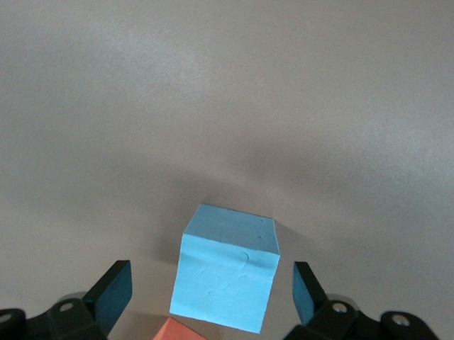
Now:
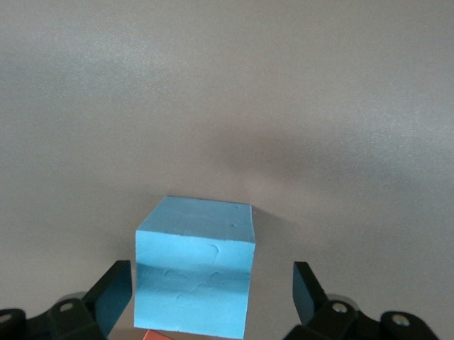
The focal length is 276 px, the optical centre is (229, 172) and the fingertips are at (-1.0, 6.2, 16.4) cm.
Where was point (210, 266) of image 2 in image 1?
[240, 270]
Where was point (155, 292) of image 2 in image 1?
[191, 286]
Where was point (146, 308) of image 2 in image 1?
[182, 299]
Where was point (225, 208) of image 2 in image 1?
[253, 220]
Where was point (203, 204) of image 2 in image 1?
[233, 215]
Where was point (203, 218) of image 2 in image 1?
[234, 228]
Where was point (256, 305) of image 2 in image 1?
[274, 306]
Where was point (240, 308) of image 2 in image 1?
[260, 307]
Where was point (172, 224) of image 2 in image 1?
[210, 231]
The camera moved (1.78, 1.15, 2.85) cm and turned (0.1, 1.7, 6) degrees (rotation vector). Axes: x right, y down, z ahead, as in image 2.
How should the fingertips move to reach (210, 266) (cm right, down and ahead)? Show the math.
Same point in image 1: (240, 270)
Lens distortion: small
Corrected for the turn = (240, 270) rotated by (-0.1, -1.7, -6) degrees = (242, 269)
Disparity in x = 242 - 210 = 32 px
Pixels from centre = 242 - 229 = 13 px
Depth = (focal length · move right - pixels from centre · move ahead) / disparity = (276 · 1.78 - 13 · 2.85) / 32 = (491.28 - 37.05) / 32 = 454.23 / 32 = 14.2 cm
Right of the camera = (x - centre x) · depth / focal length = (210 - 229) · 14.2 / 276 = -1.0 cm
Down from the camera = (y - centre y) · depth / focal length = (266 - 172) · 14.2 / 276 = 4.8 cm
From the fingertips = (right, down, depth) - fingertips = (-1.0, 4.8, 14.2) - (-1.0, 6.2, 16.4) = (0.0, -1.4, -2.2) cm
Between the fingers? maybe
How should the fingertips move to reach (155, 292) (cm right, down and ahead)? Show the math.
Same point in image 1: (191, 286)
Lens distortion: small
Corrected for the turn = (191, 286) rotated by (-0.1, -1.7, -6) degrees = (195, 291)
Disparity in x = 195 - 155 = 40 px
Pixels from centre = 195 - 229 = -34 px
Depth = (focal length · move right - pixels from centre · move ahead) / disparity = (276 · 1.78 - (-34) · 2.85) / 40 = (491.28 - (-96.9)) / 40 = 588.18 / 40 = 14.7 cm
Right of the camera = (x - centre x) · depth / focal length = (155 - 229) · 14.7 / 276 = -3.9 cm
Down from the camera = (y - centre y) · depth / focal length = (292 - 172) · 14.7 / 276 = 6.4 cm
From the fingertips = (right, down, depth) - fingertips = (-3.9, 6.4, 14.7) - (-1.0, 6.2, 16.4) = (-2.9, 0.2, -1.7) cm
Between the fingers? maybe
